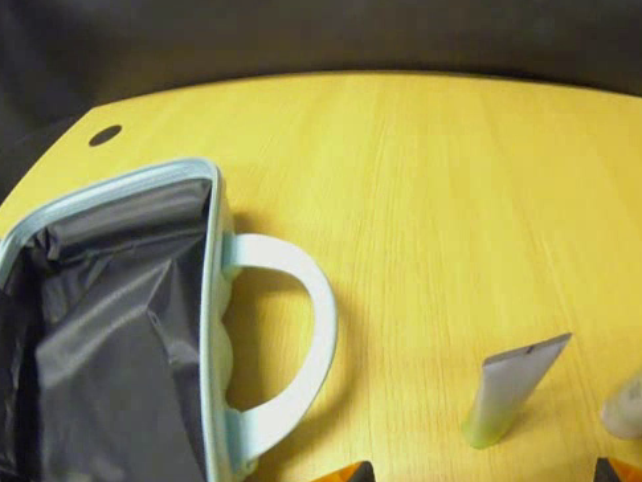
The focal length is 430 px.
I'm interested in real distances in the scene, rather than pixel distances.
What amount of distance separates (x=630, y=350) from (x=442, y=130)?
0.339m

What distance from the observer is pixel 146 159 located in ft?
1.655

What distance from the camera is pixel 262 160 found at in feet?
1.488

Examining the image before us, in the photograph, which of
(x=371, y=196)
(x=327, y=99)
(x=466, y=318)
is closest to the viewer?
(x=466, y=318)

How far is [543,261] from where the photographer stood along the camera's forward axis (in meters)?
0.307

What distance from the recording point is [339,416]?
244mm

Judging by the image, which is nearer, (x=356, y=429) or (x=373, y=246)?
(x=356, y=429)

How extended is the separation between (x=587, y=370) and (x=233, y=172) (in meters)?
0.392

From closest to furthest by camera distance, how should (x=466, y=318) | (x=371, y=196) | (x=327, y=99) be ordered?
(x=466, y=318)
(x=371, y=196)
(x=327, y=99)

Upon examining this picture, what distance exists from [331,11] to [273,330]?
0.478 m

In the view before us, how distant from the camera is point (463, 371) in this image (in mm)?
251

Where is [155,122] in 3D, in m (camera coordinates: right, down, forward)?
(-0.261, -0.198, 0.579)

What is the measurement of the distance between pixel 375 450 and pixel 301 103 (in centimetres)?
47.1

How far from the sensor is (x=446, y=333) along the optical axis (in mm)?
274

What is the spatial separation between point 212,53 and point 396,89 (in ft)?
0.980

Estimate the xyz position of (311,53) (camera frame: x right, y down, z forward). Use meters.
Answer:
(-0.040, -0.310, 0.578)

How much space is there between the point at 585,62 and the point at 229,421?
0.661 meters

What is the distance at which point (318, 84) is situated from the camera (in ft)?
1.908

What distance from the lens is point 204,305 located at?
0.730 feet

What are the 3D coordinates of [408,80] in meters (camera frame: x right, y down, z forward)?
(0.105, -0.265, 0.568)

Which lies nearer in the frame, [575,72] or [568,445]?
[568,445]

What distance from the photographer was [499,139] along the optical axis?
44.0 centimetres
